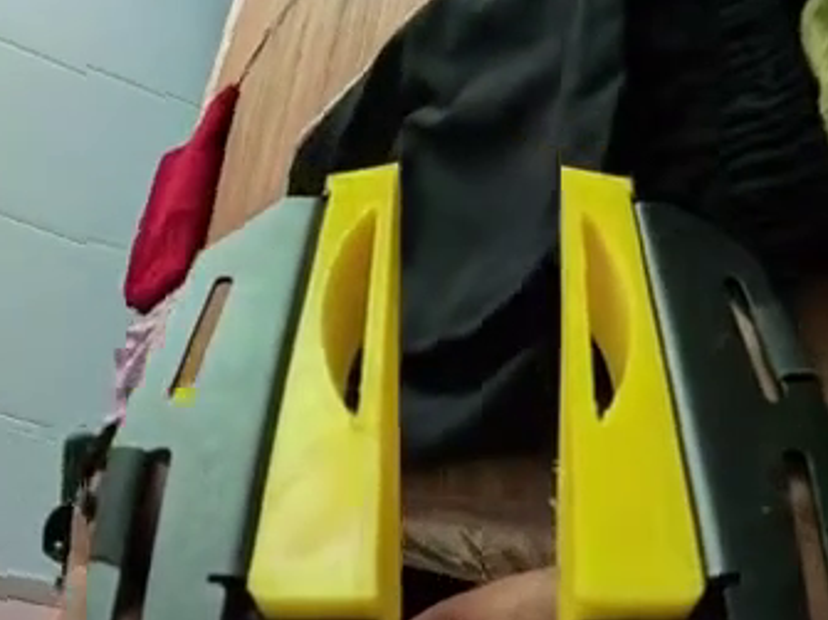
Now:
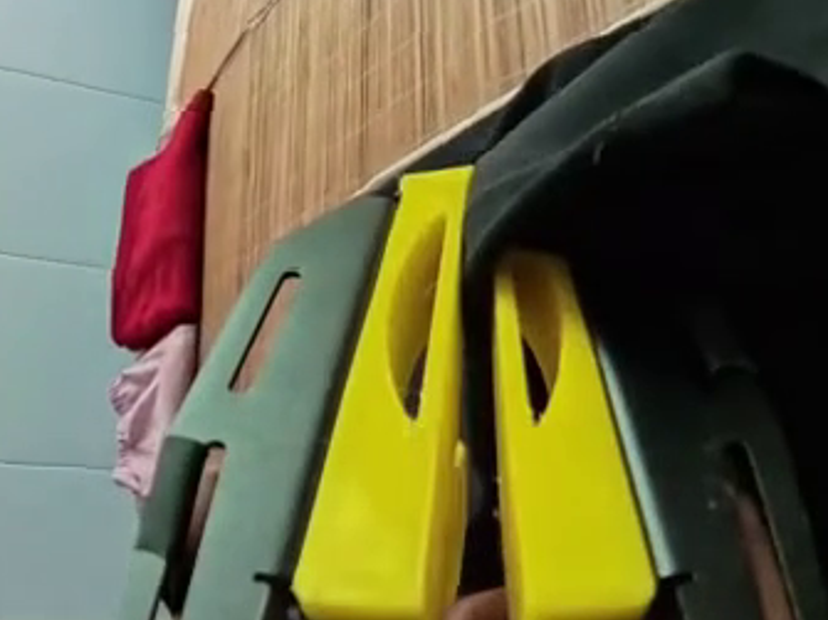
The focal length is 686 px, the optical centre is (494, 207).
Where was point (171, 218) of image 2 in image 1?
[185, 195]
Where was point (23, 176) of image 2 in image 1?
[74, 159]
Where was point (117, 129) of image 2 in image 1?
[165, 127]
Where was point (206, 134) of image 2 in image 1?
[227, 126]
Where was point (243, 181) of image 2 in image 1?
[244, 169]
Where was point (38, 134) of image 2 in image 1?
[93, 124]
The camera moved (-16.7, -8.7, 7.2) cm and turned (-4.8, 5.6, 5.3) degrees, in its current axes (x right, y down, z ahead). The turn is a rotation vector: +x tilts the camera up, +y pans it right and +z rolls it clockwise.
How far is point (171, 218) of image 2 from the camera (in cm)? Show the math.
Same point in image 1: (185, 195)
Lens distortion: too large to triangulate
Estimated depth ≈ 109.0 cm
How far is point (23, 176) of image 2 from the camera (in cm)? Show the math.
Same point in image 1: (74, 159)
Lens distortion: too large to triangulate
Estimated depth ≈ 175.8 cm
